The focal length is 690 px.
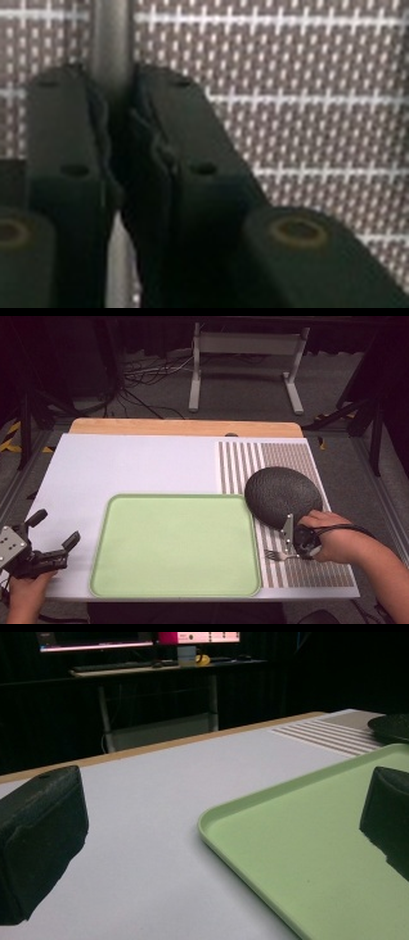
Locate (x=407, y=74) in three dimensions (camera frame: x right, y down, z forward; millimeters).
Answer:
(30, -13, 114)

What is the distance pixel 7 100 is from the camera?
103 mm

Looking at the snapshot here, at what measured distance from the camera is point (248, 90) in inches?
4.34

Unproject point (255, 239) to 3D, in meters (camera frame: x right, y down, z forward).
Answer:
(0.005, 0.008, 0.073)

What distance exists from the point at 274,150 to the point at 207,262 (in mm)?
40

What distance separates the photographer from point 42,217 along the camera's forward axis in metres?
0.072

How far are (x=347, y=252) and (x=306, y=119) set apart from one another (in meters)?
0.044

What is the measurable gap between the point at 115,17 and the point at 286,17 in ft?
0.085

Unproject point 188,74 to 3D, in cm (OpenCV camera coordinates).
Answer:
(-0.3, -1.2, 10.4)

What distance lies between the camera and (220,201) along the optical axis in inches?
3.03

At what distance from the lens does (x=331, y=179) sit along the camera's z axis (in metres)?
0.121

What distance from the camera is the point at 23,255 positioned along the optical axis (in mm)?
67

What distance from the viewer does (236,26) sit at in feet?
0.343

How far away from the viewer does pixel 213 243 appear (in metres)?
0.079

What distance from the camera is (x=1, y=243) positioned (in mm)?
68
